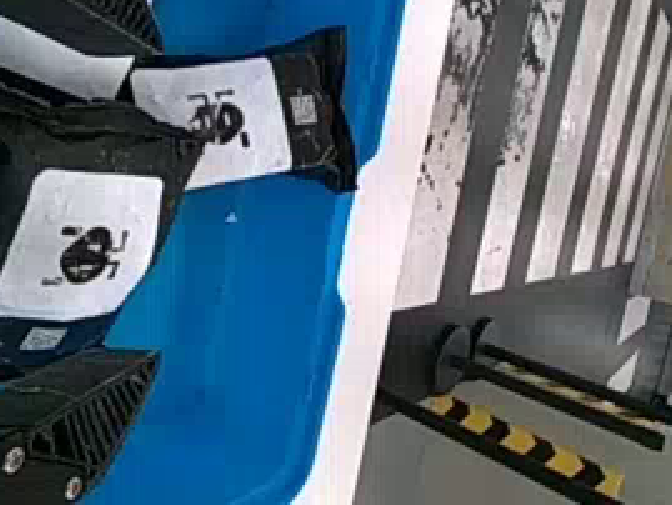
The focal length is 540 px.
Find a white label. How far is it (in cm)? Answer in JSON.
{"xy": [223, 96], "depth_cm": 24.5}
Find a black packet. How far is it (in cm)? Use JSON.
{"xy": [66, 191], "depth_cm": 17.9}
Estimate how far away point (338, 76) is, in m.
0.287
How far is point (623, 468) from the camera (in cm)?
210.0
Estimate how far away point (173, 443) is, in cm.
29.9
